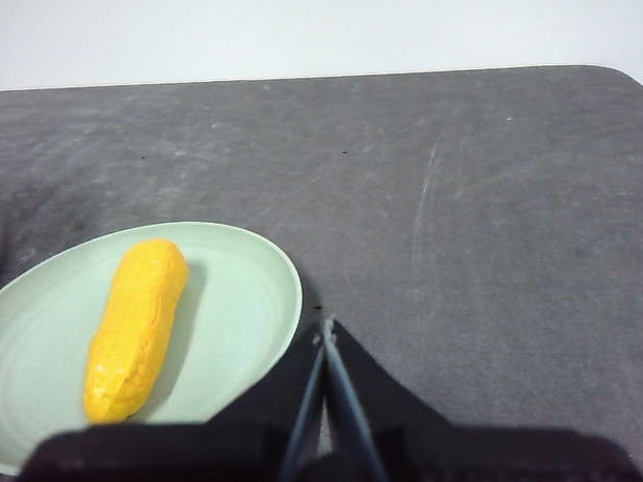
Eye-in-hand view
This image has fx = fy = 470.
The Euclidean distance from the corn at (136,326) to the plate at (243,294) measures 3.2 in.
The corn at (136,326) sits 10.1 in from the camera.
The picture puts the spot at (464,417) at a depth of 9.4 in.
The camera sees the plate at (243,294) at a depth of 12.6 in.
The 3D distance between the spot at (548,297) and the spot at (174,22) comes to 26.5 in.
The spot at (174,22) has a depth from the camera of 28.7 in.
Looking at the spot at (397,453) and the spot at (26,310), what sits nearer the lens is the spot at (397,453).
